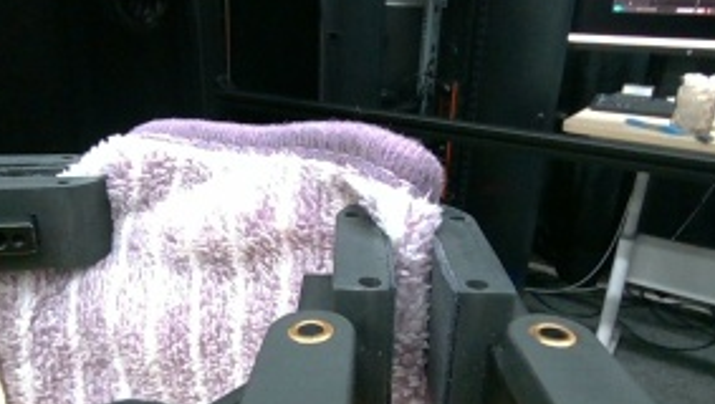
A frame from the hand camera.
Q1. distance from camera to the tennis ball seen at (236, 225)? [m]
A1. I can't spot any tennis ball.

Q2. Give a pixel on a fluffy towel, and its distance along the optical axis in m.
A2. (203, 268), 0.12 m

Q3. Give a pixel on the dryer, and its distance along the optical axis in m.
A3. I don't see the dryer anywhere in the frame.

